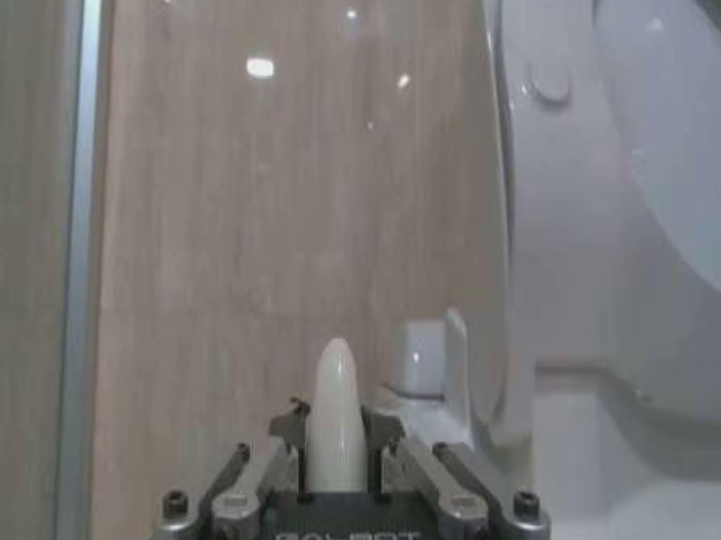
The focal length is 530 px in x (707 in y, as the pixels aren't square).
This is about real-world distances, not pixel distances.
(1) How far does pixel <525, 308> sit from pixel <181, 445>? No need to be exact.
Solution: 45 centimeters.
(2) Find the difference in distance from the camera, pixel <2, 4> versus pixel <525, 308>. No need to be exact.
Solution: 28 centimeters.
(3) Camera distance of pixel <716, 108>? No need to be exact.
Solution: 47 centimeters.
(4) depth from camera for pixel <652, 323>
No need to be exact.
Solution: 37 centimeters.
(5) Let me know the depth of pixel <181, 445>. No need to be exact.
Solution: 63 centimeters.
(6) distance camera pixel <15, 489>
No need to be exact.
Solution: 56 centimeters.
